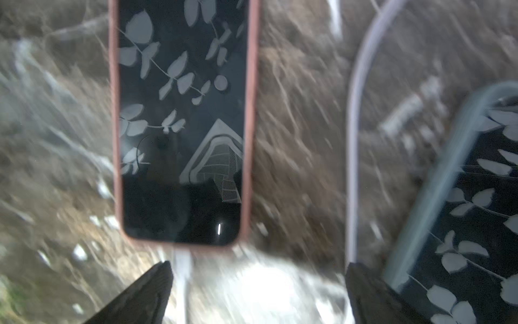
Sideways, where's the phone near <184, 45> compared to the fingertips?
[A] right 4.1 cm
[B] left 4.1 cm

[B]

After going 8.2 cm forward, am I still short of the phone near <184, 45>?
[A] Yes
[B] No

[B]

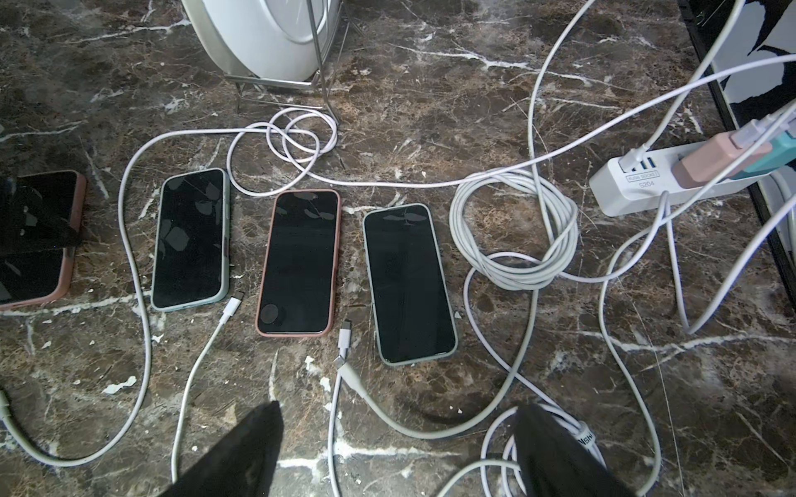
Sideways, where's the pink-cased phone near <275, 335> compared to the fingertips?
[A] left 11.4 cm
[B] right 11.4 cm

[A]

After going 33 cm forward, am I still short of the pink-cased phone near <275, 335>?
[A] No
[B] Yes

[A]

